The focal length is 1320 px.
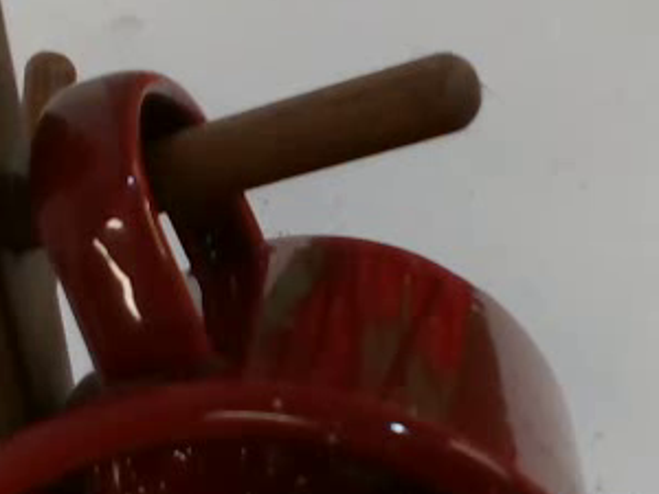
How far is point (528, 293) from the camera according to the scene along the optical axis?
50.5cm

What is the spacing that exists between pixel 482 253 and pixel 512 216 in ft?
0.075

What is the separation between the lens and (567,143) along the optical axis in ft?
1.796

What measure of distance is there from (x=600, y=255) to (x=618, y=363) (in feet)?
0.158

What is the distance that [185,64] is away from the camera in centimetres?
55.3

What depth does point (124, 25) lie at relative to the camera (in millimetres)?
563

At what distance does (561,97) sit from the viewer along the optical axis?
1.840 feet

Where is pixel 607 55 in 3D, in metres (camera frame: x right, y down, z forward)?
(0.119, -0.081, 0.577)

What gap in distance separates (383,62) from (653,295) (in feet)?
0.492

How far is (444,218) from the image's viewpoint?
0.521 m

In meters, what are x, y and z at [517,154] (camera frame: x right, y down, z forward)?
(0.076, -0.037, 0.542)

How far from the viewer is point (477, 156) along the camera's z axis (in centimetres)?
54.0

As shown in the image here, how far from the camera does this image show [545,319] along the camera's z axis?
498 mm

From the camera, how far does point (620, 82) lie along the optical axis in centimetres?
56.9

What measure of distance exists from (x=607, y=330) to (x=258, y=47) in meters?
0.188

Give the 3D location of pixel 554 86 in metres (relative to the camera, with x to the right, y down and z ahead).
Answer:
(0.095, -0.067, 0.564)
